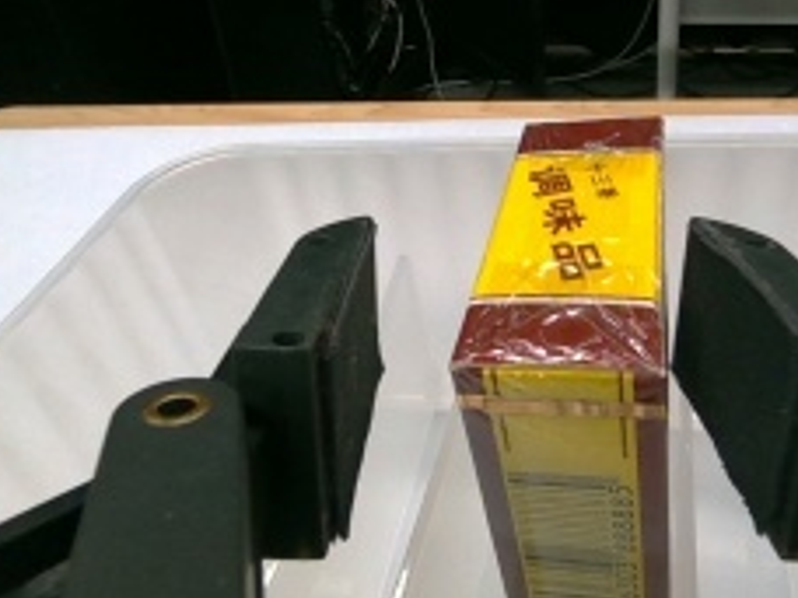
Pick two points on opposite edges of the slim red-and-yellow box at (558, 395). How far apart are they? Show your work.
Real span ≈ 2.4 cm
Opposite edges: (460, 395), (666, 395)
Span in the image = 666 - 460 = 206 px
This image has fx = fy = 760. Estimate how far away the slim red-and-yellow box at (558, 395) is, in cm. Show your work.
Distance from the camera = focal length · real span / span in the image = 760 · 2.4 / 206 = 8.9 cm
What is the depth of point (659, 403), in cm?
8.6
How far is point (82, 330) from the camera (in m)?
0.177
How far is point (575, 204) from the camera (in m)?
0.095
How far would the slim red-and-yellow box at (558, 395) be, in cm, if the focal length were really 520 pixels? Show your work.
Distance from the camera = focal length · real span / span in the image = 520 · 2.4 / 206 = 6.1 cm
